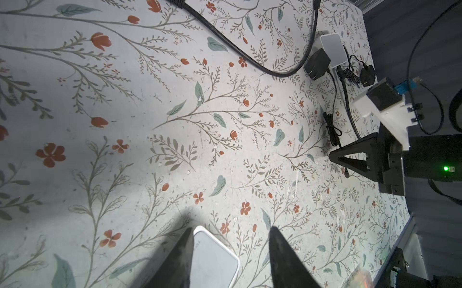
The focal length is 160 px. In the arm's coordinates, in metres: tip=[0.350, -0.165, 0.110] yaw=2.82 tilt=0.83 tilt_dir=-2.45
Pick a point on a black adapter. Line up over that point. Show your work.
Black adapter: at (316, 65)
Spot straight below the gripper: (184, 212)
Error right in the picture ≈ 0.238 m
Error up in the picture ≈ 0.241 m
Picture right, in the arm's axes = (cos(yaw), sin(yaw)) = (cos(2.82), sin(2.82)) = (-0.949, 0.316)
Picture up, in the arm's axes = (-sin(yaw), cos(yaw)) = (-0.316, -0.949)
Move = error right × picture right + error up × picture up = 0.238 × (-0.949, 0.316) + 0.241 × (-0.316, -0.949) = (-0.302, -0.154) m
Goal = tip + move = (0.350, -0.165) + (-0.302, -0.154) = (0.048, -0.319) m
Distance to move = √((-0.302)² + (-0.154)²) = 0.339 m
Lined up already (within 0.02 m)? 0.339 ≥ 0.02, so no
